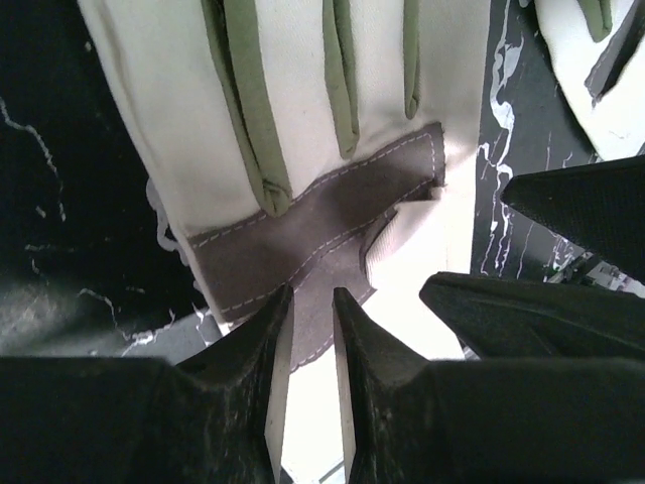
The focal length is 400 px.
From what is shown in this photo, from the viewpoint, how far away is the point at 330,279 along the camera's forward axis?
16.1 centimetres

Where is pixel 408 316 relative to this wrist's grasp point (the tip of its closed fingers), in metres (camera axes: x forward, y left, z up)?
(0.064, -0.051, -0.019)

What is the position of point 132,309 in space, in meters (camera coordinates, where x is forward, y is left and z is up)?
(0.129, 0.060, -0.021)

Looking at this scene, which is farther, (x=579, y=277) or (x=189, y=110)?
(x=579, y=277)

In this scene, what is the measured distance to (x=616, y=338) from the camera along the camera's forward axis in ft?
0.263

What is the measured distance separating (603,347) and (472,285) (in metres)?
0.033

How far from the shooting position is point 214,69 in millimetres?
104

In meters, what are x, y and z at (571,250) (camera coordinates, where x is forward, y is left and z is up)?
(0.354, -0.232, -0.004)

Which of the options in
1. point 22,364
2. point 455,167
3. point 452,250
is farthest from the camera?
point 452,250

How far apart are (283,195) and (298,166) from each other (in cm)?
1.0

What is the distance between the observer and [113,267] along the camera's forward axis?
12.0cm

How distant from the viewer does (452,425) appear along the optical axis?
3.1cm

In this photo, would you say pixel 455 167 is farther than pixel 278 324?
Yes

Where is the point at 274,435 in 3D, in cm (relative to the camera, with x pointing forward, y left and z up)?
(8.6, 0.9, -4.1)

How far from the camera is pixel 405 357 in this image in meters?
0.081

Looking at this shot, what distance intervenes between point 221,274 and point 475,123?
12.8cm

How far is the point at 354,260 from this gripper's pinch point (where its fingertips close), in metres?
0.026

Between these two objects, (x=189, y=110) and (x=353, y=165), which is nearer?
(x=189, y=110)

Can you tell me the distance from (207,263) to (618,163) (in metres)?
0.139

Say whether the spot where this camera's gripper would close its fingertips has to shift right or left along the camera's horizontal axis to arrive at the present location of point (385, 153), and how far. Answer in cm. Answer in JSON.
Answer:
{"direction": "right", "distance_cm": 2.8}

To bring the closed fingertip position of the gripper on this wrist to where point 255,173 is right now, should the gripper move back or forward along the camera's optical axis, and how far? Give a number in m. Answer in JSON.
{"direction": "back", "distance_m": 0.027}

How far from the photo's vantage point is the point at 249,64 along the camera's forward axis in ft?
0.343

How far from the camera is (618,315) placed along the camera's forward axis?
3.27 inches

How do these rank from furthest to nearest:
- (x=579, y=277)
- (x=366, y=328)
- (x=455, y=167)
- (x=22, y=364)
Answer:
(x=579, y=277), (x=455, y=167), (x=366, y=328), (x=22, y=364)

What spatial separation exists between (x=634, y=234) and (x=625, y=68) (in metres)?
0.169

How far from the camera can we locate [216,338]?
154mm
